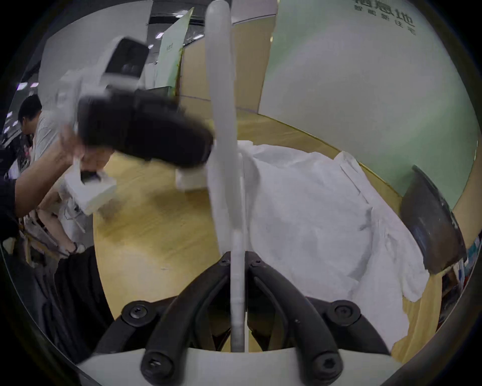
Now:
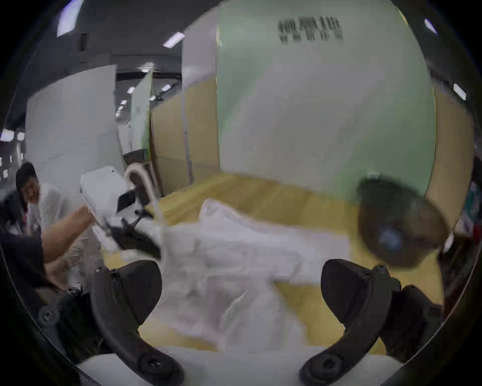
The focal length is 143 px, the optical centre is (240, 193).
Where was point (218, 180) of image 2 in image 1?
[256, 119]
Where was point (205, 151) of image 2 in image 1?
[242, 92]
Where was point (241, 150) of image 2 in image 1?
[288, 96]
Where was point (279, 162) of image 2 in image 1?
[329, 120]
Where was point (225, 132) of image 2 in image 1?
[274, 74]
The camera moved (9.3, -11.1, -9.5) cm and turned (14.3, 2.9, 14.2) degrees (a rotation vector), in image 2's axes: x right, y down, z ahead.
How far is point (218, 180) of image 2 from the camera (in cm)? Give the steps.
In image 1: (256, 119)
Lens distortion: too large to triangulate
Depth by eye ≈ 75.6 cm
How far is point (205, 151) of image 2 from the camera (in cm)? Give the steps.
In image 1: (242, 92)
Lens distortion: too large to triangulate
Depth by eye ≈ 96.6 cm
